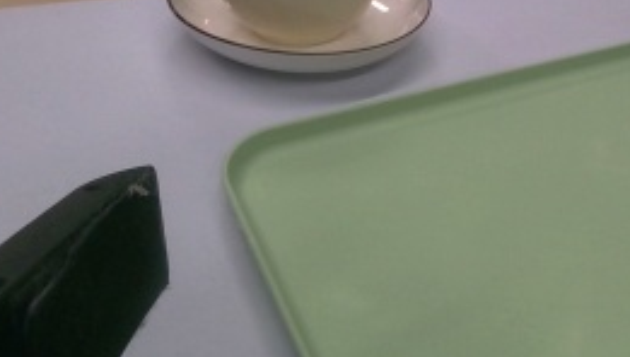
Depth estimate for the point at <264, 240>, please.
233 millimeters.
Checking: how far is the point at <385, 341> from my camera right now?
199 millimeters.
How much distance separates the camera from the point at <614, 49>?
351 millimeters.
How far away from the viewer does the point at <90, 309> sit?
72 millimeters.
From the camera, how far is the point at <597, 56>?
346 millimeters.
